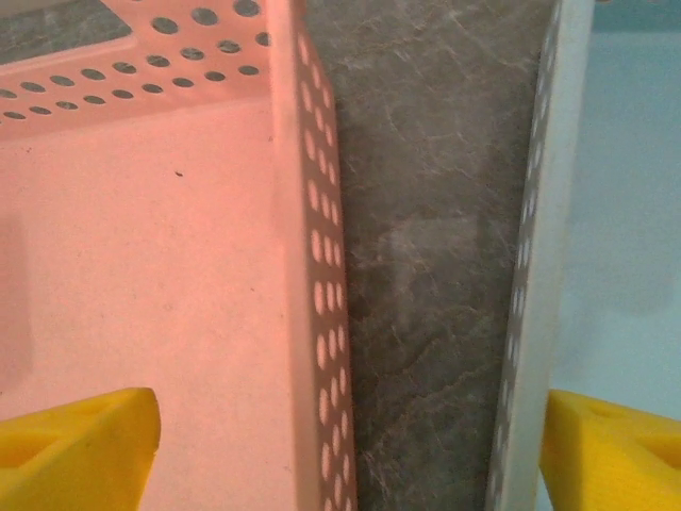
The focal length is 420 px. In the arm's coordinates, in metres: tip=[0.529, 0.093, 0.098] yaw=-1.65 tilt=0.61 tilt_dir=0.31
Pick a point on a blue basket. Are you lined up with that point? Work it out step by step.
Blue basket: pixel (594, 318)
Where the gripper would land if lowered vertically: (392, 361)
Offset right in the picture: about 0.072 m
Offset up in the picture: about 0.018 m
Picture right, in the arm's axes = (cos(yaw), sin(yaw)) = (cos(-1.65), sin(-1.65)) = (-0.079, -0.997)
Picture up, in the arm's axes = (-sin(yaw), cos(yaw)) = (0.997, -0.079)
Move = offset right * picture right + offset up * picture up = 0.072 * (-0.079, -0.997) + 0.018 * (0.997, -0.079) = (0.012, -0.073) m
Target = tip + move = (0.529, 0.093) + (0.012, -0.073) = (0.541, 0.020) m
Distance to move = sqrt(0.012^2 + (-0.073)^2) = 0.074 m
Lined up (within 0.02 m)? 0.074 >= 0.02, so no
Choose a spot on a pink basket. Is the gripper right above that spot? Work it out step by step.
Pink basket: pixel (171, 223)
Where the gripper would land if lowered vertically: (392, 361)
Offset right in the picture: about -0.099 m
Offset up in the picture: about 0.058 m
Picture right, in the arm's axes = (cos(yaw), sin(yaw)) = (cos(-1.65), sin(-1.65)) = (-0.079, -0.997)
Picture up, in the arm's axes = (-sin(yaw), cos(yaw)) = (0.997, -0.079)
Move = offset right * picture right + offset up * picture up = -0.099 * (-0.079, -0.997) + 0.058 * (0.997, -0.079) = (0.066, 0.094) m
Target = tip + move = (0.529, 0.093) + (0.066, 0.094) = (0.595, 0.187) m
Distance to move = sqrt(0.066^2 + 0.094^2) = 0.115 m
Lined up (within 0.02 m)? 0.115 >= 0.02, so no
